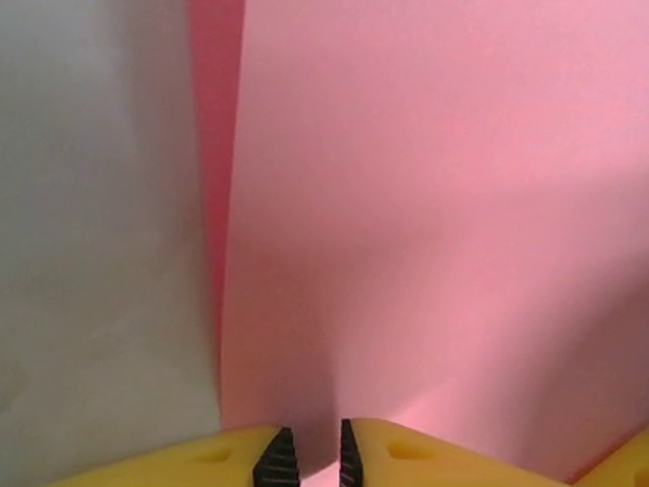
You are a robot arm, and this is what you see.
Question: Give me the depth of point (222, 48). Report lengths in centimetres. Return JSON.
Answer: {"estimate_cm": 6.9}

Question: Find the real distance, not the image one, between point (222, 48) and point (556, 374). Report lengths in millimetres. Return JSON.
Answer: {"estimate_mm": 88}

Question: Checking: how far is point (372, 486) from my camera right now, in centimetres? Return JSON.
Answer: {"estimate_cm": 7.1}

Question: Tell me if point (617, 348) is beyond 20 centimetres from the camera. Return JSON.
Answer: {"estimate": false}

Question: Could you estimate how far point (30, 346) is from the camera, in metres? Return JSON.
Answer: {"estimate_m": 0.069}

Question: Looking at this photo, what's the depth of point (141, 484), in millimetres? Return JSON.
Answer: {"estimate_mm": 71}

